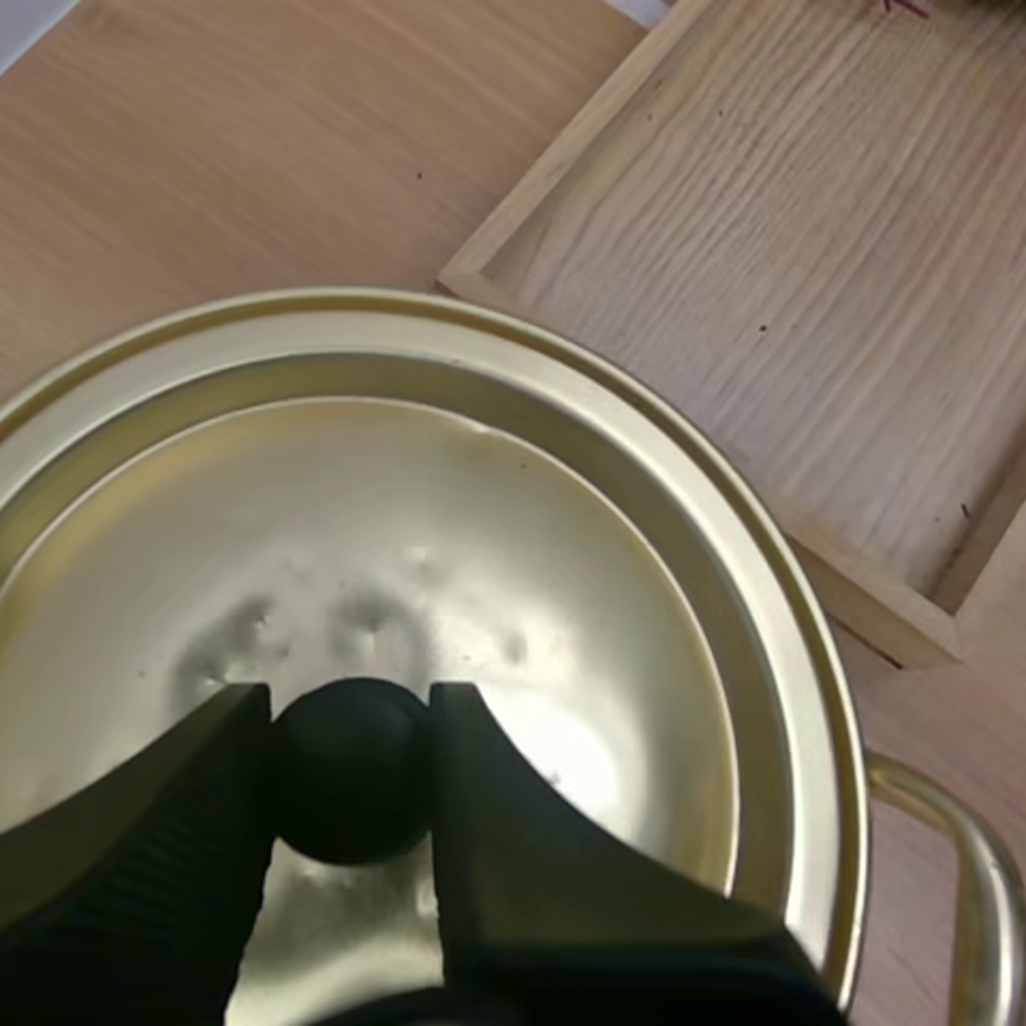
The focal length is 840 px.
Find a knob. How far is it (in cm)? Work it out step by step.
Pixel: (351, 787)
Opposite edges: (350, 680), (350, 864)
Size in the image = 864 − 680 = 184 px
Real size ≈ 2.6 cm
Depth = focal length × real size ÷ size in the image = 840 × 2.6 ÷ 184 = 11.9 cm
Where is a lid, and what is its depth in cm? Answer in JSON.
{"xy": [383, 535], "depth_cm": 14.6}
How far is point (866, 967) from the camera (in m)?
0.20
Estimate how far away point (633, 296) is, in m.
0.23
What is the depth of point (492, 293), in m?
0.21
